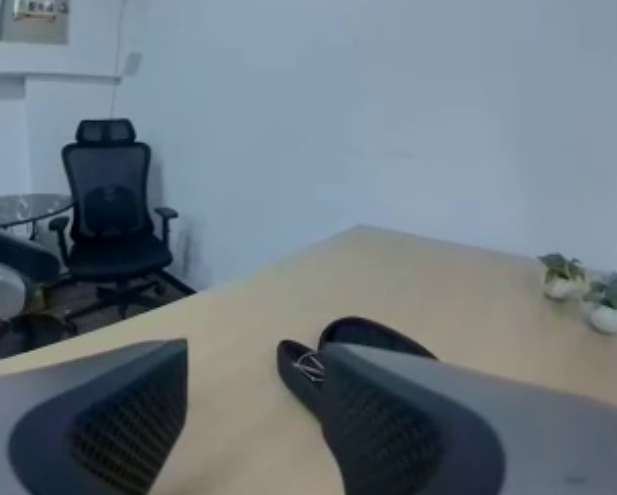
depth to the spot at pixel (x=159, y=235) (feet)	6.2
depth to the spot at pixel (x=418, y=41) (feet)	2.5
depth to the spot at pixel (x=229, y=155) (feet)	4.4
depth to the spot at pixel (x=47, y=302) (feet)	5.1
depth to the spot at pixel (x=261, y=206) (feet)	4.2
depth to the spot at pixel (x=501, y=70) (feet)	2.2
